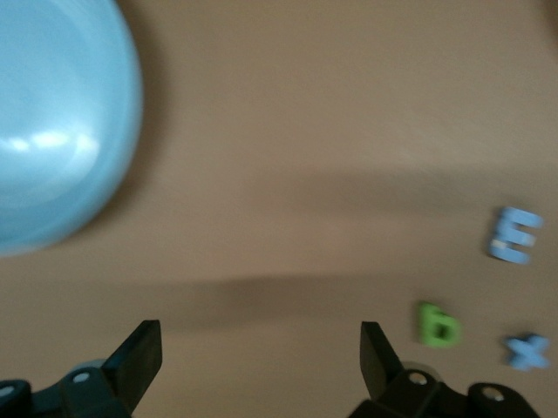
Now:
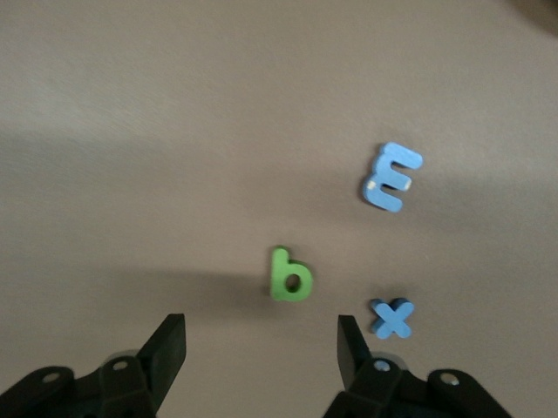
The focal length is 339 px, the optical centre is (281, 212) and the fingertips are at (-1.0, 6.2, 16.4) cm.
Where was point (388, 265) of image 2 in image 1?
[519, 307]
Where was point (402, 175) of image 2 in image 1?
[523, 233]
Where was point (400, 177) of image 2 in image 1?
[522, 234]
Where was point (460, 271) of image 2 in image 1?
out of view
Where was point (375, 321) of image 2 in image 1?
[509, 354]
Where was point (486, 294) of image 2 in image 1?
out of view
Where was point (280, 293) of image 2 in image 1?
[431, 340]
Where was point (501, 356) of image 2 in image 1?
out of view
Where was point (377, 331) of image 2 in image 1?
[512, 362]
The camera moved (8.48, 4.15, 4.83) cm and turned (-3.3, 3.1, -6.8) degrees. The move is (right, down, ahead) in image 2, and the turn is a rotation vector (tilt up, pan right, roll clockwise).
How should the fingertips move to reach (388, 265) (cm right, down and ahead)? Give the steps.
Match in image 1: (519, 307)
Lens distortion: small
Corrected for the turn = (519, 307) rotated by (3.3, -3.1, 6.8) degrees = (478, 308)
Parallax in x = 478 - 388 = 90 px
Pixels from centre = 478 - 281 = 197 px
Depth = (focal length * move right - pixels from centre * move ahead) / parallax = (339 * 8.48 - 197 * 4.83) / 90 = (2874.72 - 951.51) / 90 = 1923.21 / 90 = 21.4 cm
Right of the camera = (x - centre x) * depth / focal length = (388 - 281) * 21.4 / 339 = 6.8 cm
Down from the camera = (y - centre y) * depth / focal length = (265 - 212) * 21.4 / 339 = 3.3 cm
Offset = (right, down, depth) - fingertips = (6.8, 3.3, 21.4) - (-1.0, 6.2, 16.4) = (7.8, -2.9, 5.0) cm
Between the fingers? no
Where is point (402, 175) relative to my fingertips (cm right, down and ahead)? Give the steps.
Match in image 1: (523, 233)
Lens distortion: small
Corrected for the turn = (523, 233) rotated by (3.3, -3.1, 6.8) degrees = (493, 239)
Parallax in x = 493 - 402 = 91 px
Pixels from centre = 493 - 281 = 212 px
Depth = (focal length * move right - pixels from centre * move ahead) / parallax = (339 * 8.48 - 212 * 4.83) / 91 = (2874.72 - 1023.96) / 91 = 1850.76 / 91 = 20.3 cm
Right of the camera = (x - centre x) * depth / focal length = (402 - 281) * 20.3 / 339 = 7.2 cm
Down from the camera = (y - centre y) * depth / focal length = (175 - 212) * 20.3 / 339 = -2.2 cm
Offset = (right, down, depth) - fingertips = (7.2, -2.2, 20.3) - (-1.0, 6.2, 16.4) = (8.2, -8.4, 3.9) cm
Between the fingers? no
